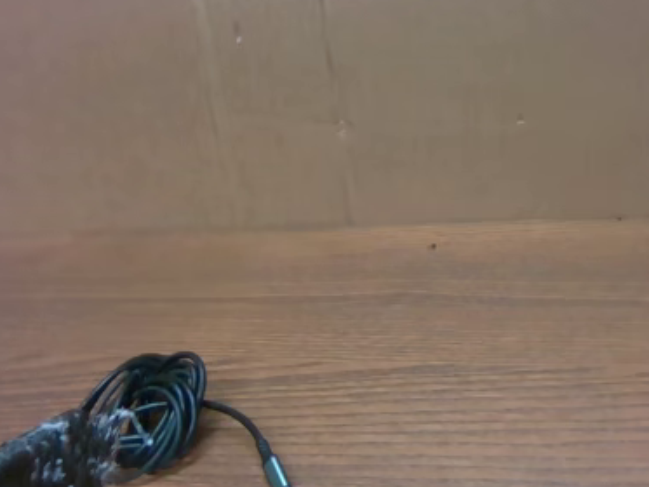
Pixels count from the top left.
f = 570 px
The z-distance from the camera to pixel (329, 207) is 66.2 cm.
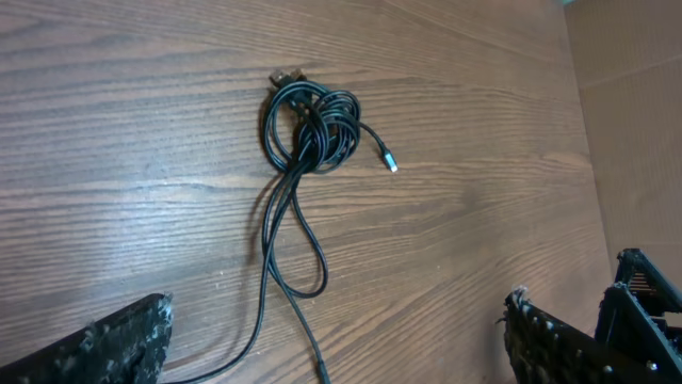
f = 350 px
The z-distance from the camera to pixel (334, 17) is 40.7 cm.
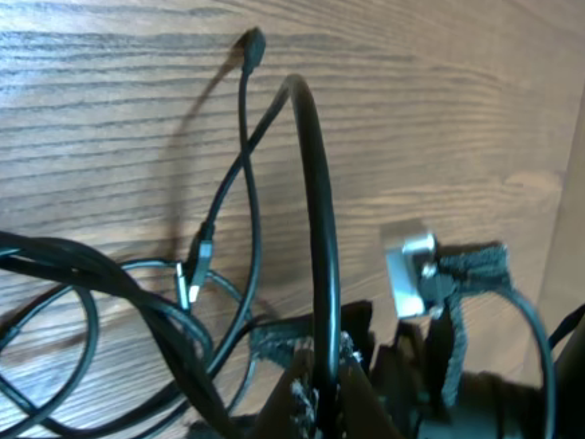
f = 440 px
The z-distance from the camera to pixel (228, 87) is 26.4 cm.
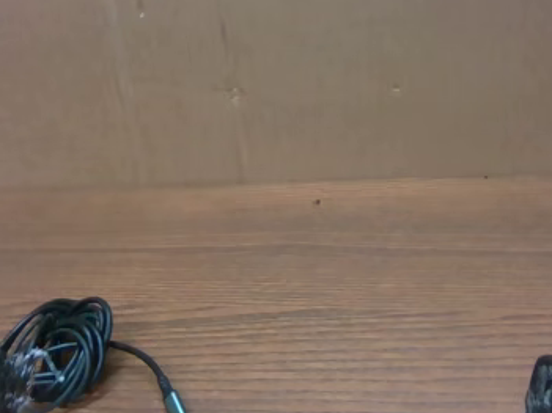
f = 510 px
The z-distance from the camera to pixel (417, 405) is 31.6 cm.
